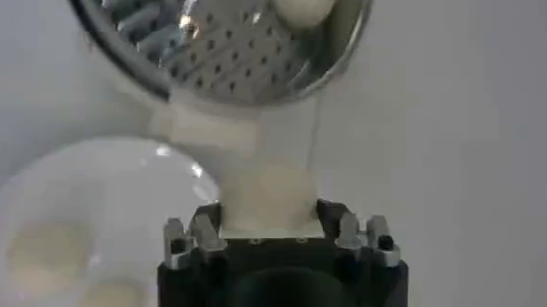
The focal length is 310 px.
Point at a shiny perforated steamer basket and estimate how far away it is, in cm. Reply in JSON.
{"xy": [175, 11], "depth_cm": 30.2}
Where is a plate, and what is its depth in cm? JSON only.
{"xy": [112, 184], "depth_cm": 40.0}
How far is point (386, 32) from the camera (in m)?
0.639
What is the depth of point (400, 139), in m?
0.652
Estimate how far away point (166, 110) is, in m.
0.442
